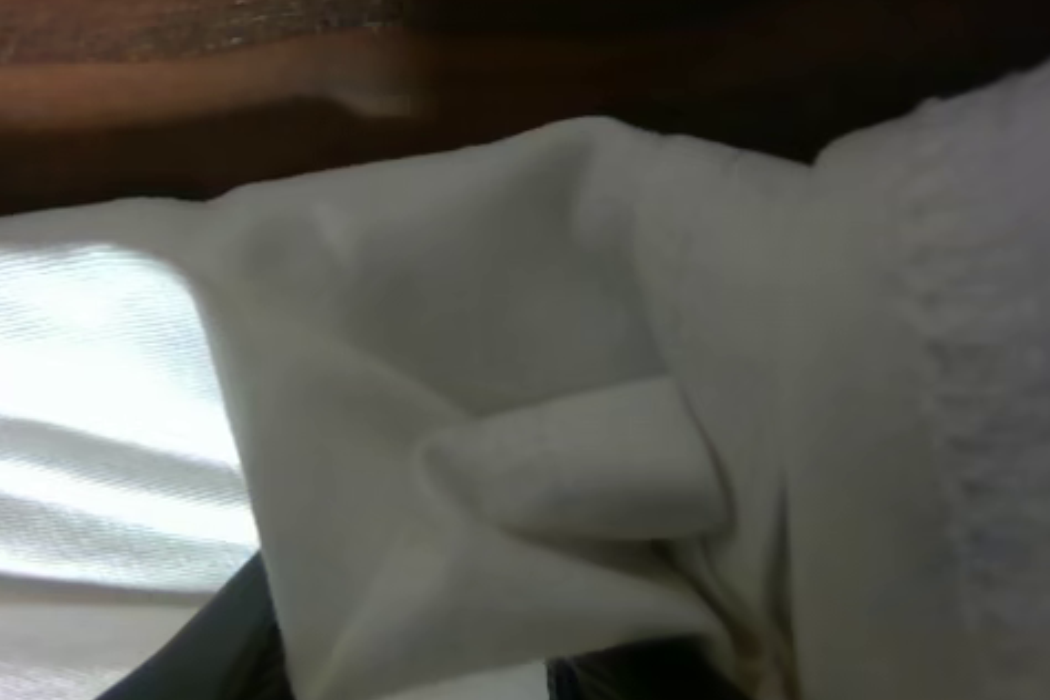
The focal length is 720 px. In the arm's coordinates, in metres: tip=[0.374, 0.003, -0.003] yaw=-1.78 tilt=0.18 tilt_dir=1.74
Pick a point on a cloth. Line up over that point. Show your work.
Cloth: at (667, 386)
Where the gripper would land: (441, 533)
Error right in the image: about 0.027 m
Error up in the image: about 0.028 m
Image right, in the arm's axes = (cos(yaw), sin(yaw)) = (cos(-1.78), sin(-1.78)) = (-0.208, -0.978)
Image up, in the arm's axes = (-sin(yaw), cos(yaw)) = (0.978, -0.208)
Move = error right * image right + error up * image up = 0.027 * (-0.208, -0.978) + 0.028 * (0.978, -0.208) = (0.022, -0.032) m
Target = tip + move = (0.374, 0.003) + (0.022, -0.032) = (0.396, -0.029) m
Length of the move = sqrt(0.022^2 + (-0.032)^2) = 0.039 m
Lined up before moving (within 0.02 m)? 0.039 >= 0.02, so no
